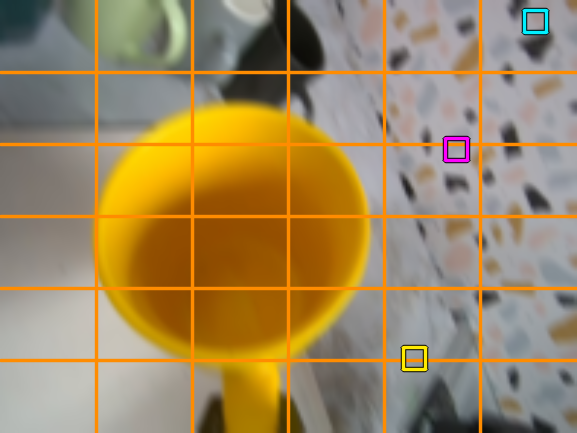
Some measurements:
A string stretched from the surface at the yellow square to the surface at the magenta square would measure 0.397 metres.
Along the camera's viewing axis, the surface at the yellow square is 0.495 metres out.
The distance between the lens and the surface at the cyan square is 0.567 metres.
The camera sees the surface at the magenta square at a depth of 0.656 metres.
